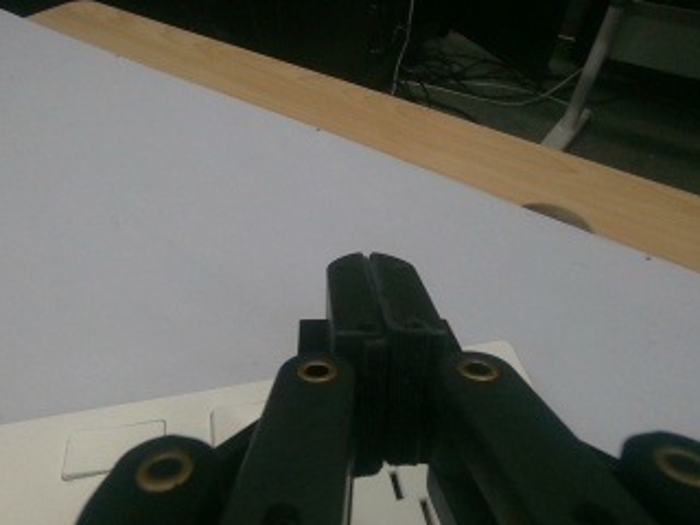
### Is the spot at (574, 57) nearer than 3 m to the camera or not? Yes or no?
yes

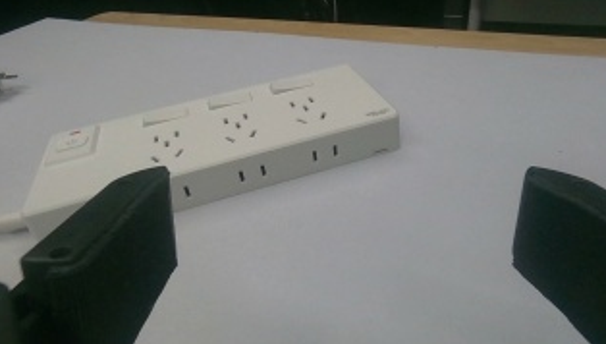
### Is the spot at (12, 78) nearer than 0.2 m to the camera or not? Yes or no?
no

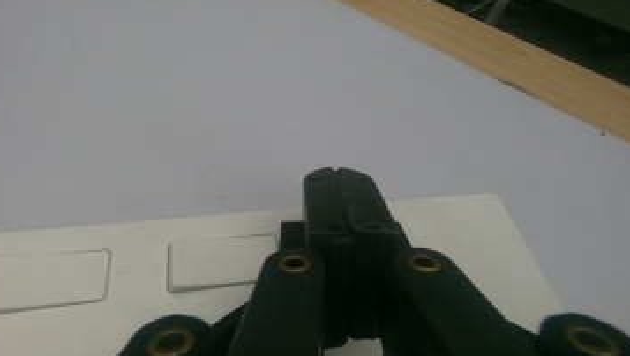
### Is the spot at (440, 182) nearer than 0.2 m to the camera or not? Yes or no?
yes

